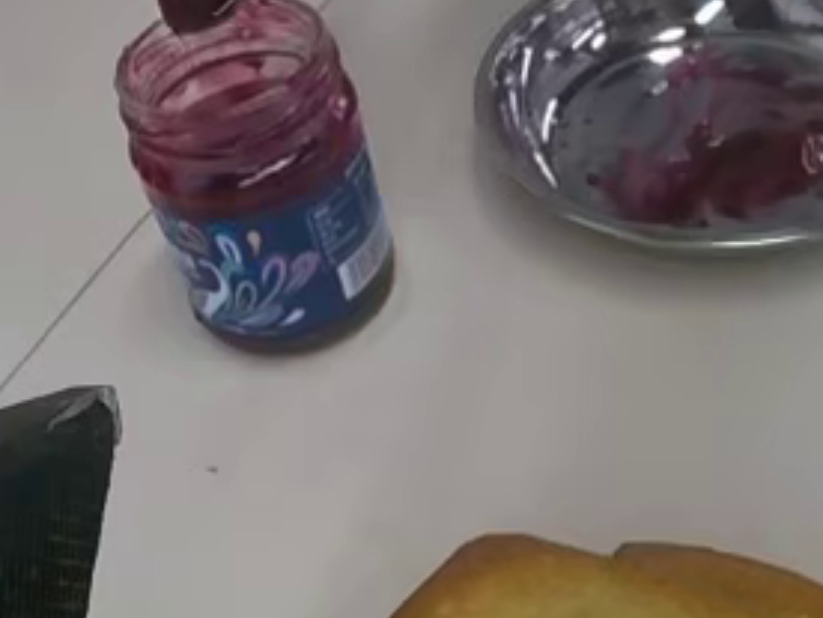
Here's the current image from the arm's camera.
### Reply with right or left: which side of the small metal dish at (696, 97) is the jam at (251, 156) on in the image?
Left.

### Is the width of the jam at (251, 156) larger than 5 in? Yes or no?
No.

